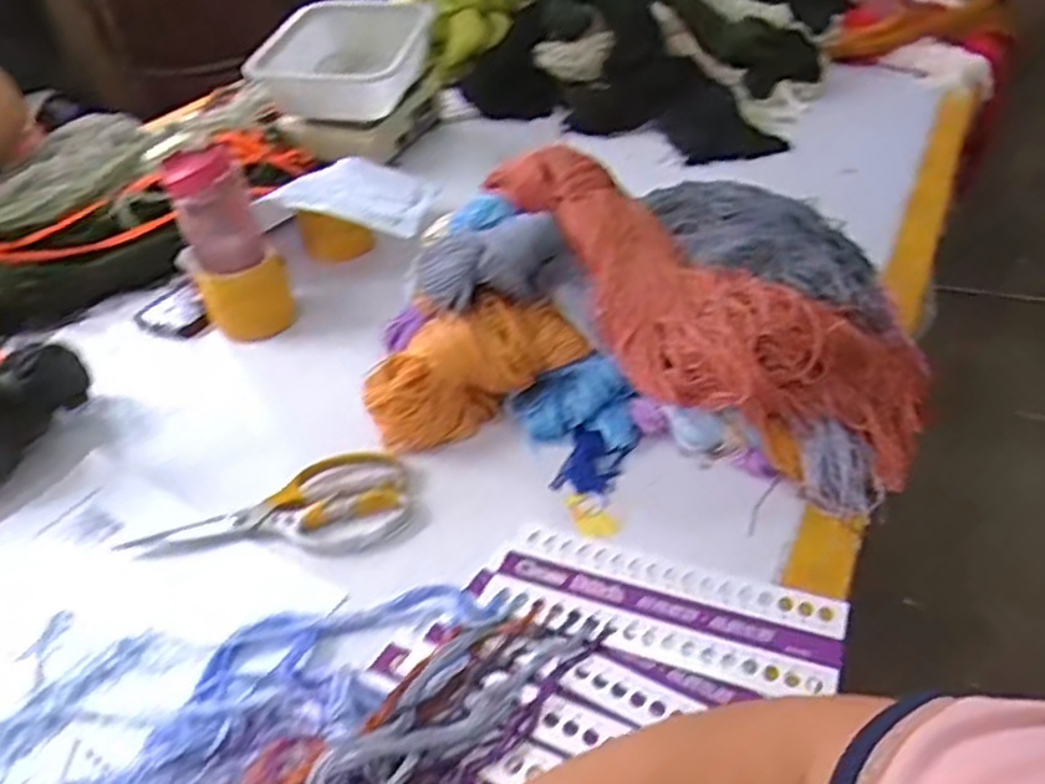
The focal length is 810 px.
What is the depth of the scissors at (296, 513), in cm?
63.5
